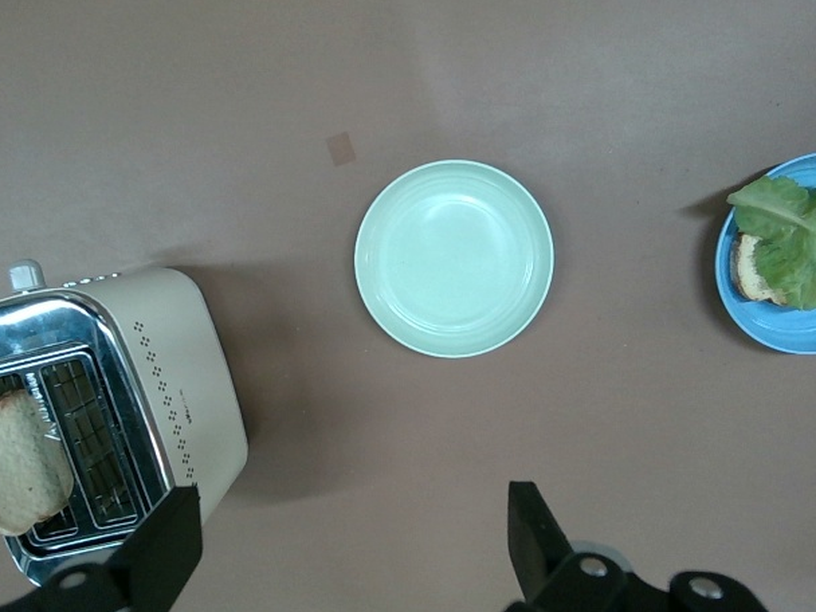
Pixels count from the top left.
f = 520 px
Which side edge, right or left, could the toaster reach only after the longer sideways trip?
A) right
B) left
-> A
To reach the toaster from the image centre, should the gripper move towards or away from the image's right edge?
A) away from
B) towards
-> A
